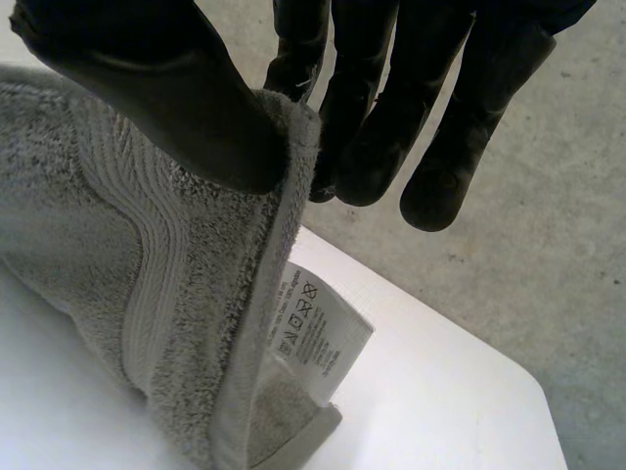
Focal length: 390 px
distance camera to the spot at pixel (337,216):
0.78 m.
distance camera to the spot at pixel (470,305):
0.71 m.
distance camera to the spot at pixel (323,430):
0.35 m.
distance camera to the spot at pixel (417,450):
0.38 m.
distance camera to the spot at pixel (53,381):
0.27 m.
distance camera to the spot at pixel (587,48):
0.58 m.
